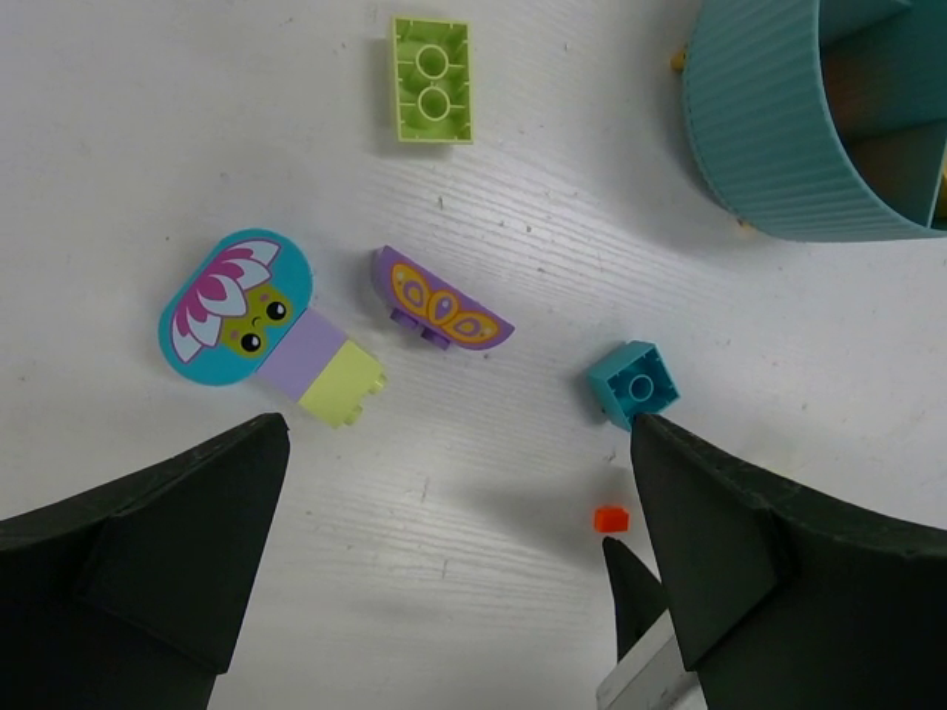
If the image were mirrored left to right before planning, on which side, left or right, would the small teal brick at 632,383 appear?
left
Suppose a bug flipped the camera feed horizontally. Would the small teal brick at 632,383 then show up to the left or right of the lime green brick at 432,51?
left
